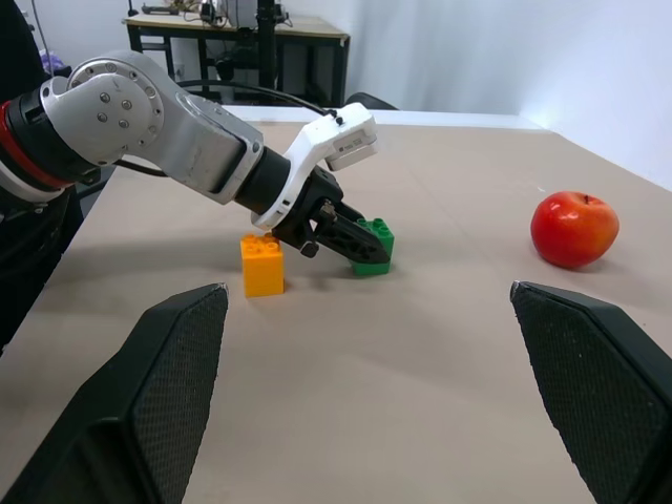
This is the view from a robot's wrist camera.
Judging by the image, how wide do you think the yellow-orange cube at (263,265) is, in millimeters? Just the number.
31

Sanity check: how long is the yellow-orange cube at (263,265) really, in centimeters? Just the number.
4.8

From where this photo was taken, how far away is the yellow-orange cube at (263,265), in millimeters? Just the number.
316

